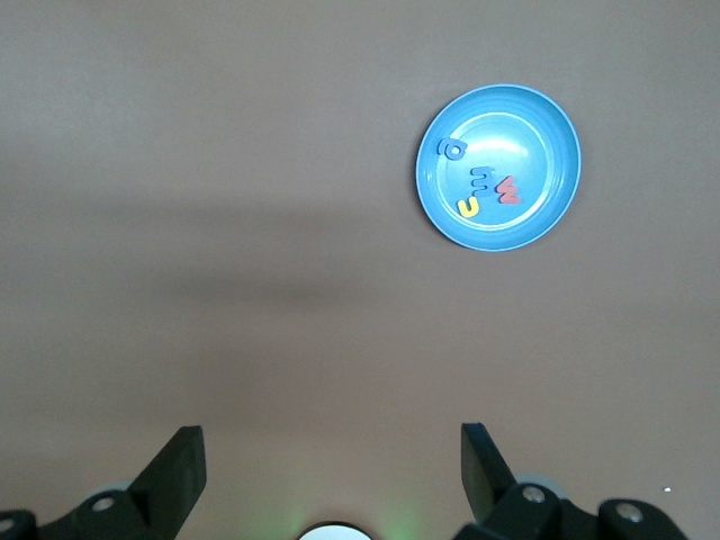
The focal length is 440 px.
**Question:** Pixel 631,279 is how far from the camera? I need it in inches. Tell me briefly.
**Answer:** The camera is 22.4 inches from pixel 631,279.

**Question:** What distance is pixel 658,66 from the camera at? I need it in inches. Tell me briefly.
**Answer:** Roughly 20.0 inches.

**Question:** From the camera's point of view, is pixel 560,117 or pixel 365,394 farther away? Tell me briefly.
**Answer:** Pixel 365,394 is deeper.

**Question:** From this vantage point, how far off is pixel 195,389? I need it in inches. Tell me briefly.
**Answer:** Around 24.8 inches.

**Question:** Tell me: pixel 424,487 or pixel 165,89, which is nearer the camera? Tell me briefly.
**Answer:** Closer: pixel 165,89

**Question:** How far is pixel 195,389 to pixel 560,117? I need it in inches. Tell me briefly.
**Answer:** I'd say 23.8 inches.

